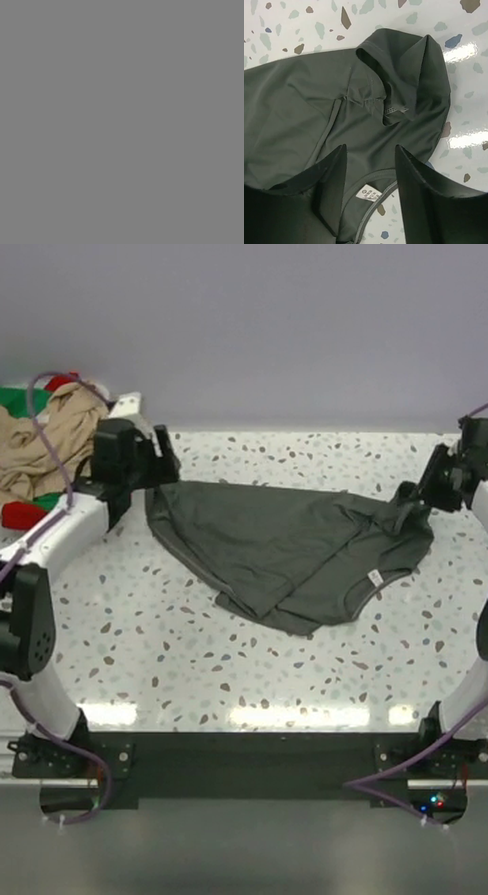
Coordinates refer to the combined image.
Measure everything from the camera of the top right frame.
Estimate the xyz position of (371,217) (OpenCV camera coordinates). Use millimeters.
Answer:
(8, 150, 309)

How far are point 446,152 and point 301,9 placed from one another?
266 millimetres

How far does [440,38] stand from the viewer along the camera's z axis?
0.733 ft

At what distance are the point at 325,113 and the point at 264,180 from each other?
18.3 centimetres

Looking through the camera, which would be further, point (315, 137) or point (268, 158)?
point (268, 158)

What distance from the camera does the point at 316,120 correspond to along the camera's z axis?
300 millimetres

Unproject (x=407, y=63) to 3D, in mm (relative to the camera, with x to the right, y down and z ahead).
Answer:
(46, -66, 223)

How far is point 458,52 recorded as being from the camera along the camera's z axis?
220 millimetres

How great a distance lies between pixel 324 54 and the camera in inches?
10.69

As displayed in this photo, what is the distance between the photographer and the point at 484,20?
20.6 cm

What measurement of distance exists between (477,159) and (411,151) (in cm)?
8.0

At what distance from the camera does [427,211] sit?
6.4 cm

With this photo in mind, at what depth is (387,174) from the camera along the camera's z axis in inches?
11.12

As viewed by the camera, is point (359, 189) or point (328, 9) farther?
point (359, 189)

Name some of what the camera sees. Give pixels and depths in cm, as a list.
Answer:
- white neck label [369,193]: 29.9 cm

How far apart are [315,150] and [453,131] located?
0.656 feet

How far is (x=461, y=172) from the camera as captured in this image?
9.79 inches

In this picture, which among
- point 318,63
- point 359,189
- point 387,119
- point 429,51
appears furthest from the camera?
point 359,189
